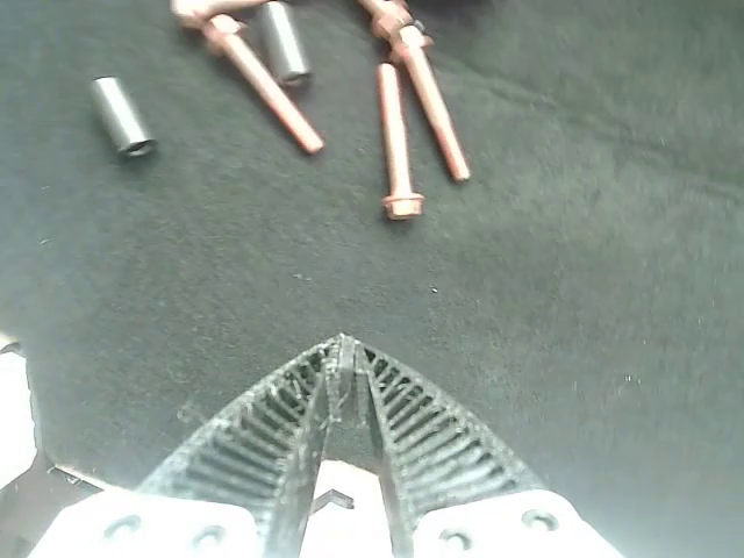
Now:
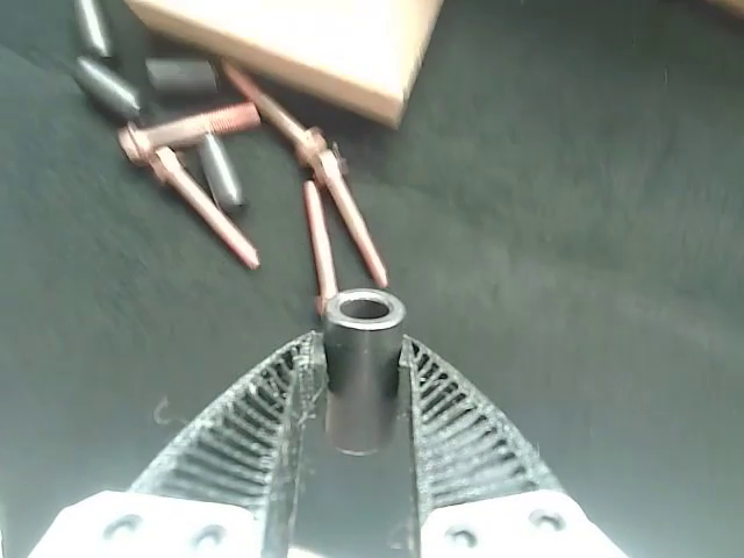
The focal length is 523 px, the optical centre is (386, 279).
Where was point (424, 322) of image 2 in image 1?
[507, 229]
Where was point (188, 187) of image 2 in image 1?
[247, 59]
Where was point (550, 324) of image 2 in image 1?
[657, 243]
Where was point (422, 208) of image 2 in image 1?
[515, 98]
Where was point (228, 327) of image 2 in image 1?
[286, 225]
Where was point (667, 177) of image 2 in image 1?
out of view
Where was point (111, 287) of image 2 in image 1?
[157, 173]
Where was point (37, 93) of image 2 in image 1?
out of view
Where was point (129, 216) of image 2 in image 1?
[179, 93]
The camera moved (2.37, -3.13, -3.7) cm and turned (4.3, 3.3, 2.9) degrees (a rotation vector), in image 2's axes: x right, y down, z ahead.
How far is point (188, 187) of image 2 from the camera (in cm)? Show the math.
Match in image 1: (247, 59)
Lens distortion: small
With the camera's turn undone = (247, 59) rotated by (-4.3, -3.3, -2.9) degrees = (209, 108)
Parallax in y = 108 - 187 = -79 px
Pixels from centre = 108 - 279 = -171 px
Depth = (focal length * move down - pixels from centre * move ahead) / parallax = (523 * (-3.13) - (-171) * (-3.7)) / (-79) = (-1636.99 - 632.7) / (-79) = -2269.69 / (-79) = 28.7 cm
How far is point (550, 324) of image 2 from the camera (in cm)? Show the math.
Match in image 1: (657, 243)
Lens distortion: small
With the camera's turn undone = (657, 243) rotated by (-4.3, -3.3, -2.9) degrees = (618, 270)
Parallax in x = 618 - 550 = 68 px
Pixels from centre = 618 - 386 = 232 px
Depth = (focal length * move right - pixels from centre * move ahead) / parallax = (523 * 2.37 - 232 * (-3.7)) / 68 = (1239.51 - (-858.4)) / 68 = 2097.91 / 68 = 30.9 cm
